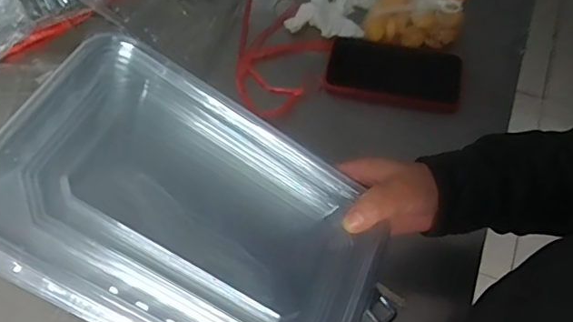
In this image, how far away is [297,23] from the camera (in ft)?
2.092

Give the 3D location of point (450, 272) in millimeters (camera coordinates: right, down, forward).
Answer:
(187, 127, 567)

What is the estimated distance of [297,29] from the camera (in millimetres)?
645

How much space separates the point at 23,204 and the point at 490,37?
0.540m

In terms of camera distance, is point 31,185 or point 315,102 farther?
point 315,102

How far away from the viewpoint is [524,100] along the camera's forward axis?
1516 mm

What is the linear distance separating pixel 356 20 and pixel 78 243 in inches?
17.90

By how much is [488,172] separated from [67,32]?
0.529 m

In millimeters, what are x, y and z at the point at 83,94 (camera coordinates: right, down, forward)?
(-124, -41, 323)

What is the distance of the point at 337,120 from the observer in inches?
24.08

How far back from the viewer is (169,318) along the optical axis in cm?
29.0

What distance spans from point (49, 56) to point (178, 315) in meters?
0.475

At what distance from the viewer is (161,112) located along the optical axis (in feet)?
1.109

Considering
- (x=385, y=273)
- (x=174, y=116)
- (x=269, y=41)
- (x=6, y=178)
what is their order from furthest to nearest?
(x=269, y=41) → (x=385, y=273) → (x=174, y=116) → (x=6, y=178)

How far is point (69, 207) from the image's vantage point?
0.285 metres

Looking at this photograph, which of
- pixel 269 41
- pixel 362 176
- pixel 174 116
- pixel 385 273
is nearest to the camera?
pixel 174 116

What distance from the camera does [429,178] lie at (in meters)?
0.373

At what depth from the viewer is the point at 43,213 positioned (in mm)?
279

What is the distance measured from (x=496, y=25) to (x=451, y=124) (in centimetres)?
13.8

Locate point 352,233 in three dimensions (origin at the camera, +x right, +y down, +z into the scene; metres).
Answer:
(0.046, 0.050, 0.352)

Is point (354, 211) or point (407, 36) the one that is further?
point (407, 36)

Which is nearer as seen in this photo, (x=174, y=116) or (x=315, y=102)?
(x=174, y=116)

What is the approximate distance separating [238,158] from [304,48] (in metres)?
0.330
